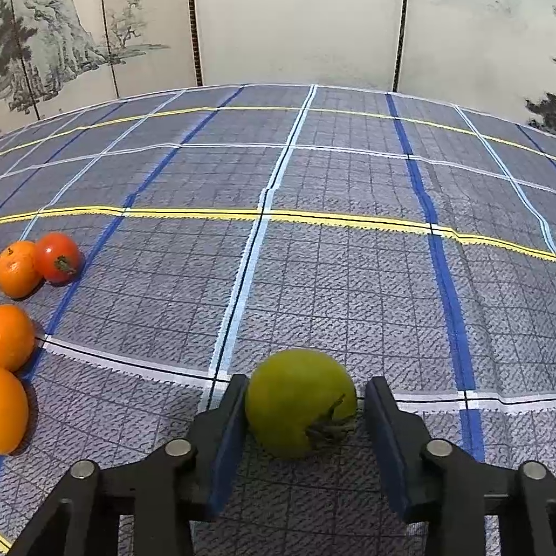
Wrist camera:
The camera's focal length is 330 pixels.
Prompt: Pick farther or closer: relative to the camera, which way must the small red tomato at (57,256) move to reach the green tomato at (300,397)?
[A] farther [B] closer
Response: B

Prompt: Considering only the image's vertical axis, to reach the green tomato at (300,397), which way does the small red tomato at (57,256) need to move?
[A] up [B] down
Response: B

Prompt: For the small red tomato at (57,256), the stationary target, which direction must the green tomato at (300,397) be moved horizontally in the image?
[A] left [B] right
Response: A

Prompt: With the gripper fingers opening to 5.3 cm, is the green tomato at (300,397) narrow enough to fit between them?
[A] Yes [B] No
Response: A

